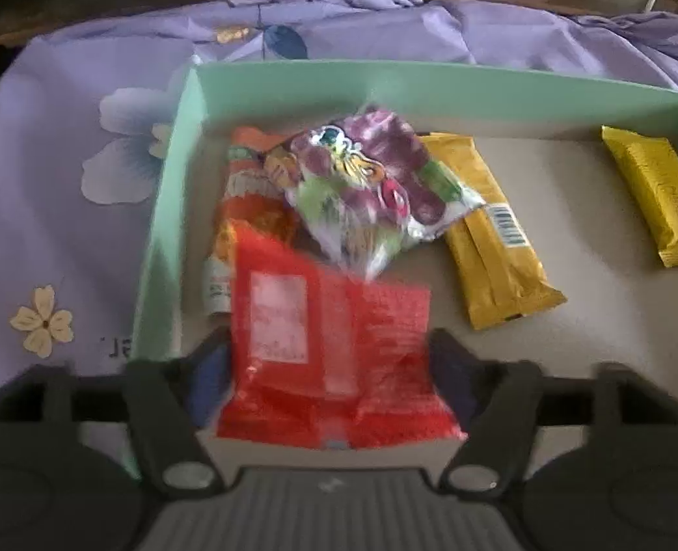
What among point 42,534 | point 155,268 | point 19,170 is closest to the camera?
point 42,534

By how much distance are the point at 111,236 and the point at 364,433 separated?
187mm

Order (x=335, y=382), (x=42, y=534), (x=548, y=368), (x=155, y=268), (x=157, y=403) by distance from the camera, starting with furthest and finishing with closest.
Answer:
(x=548, y=368) > (x=155, y=268) > (x=335, y=382) > (x=157, y=403) > (x=42, y=534)

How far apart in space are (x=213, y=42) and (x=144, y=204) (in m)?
0.172

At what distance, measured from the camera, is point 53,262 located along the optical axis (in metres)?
0.239

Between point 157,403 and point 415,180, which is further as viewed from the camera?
point 415,180

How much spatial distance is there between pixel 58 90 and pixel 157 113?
0.333 feet

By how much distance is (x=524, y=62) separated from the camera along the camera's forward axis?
14.88 inches

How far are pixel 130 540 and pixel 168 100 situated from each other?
0.320 m

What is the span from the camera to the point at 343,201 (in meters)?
0.233

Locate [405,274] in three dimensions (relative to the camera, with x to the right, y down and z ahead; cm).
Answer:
(3.5, 0.0, 25.1)

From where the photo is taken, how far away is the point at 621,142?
11.49 inches

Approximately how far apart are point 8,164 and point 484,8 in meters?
0.428

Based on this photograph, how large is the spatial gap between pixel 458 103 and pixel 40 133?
0.964 feet

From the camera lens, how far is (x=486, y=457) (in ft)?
0.227

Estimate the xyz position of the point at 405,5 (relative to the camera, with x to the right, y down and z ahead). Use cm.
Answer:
(6.3, -24.6, 39.4)

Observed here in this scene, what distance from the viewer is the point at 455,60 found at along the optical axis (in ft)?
1.202

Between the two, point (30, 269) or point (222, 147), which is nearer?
point (30, 269)

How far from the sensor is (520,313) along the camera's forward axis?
0.763ft

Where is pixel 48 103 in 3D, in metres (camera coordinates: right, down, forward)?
(-0.226, -0.127, 0.310)

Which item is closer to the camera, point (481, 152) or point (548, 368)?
point (548, 368)

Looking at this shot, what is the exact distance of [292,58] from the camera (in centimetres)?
35.6

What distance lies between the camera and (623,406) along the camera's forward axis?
0.082 meters
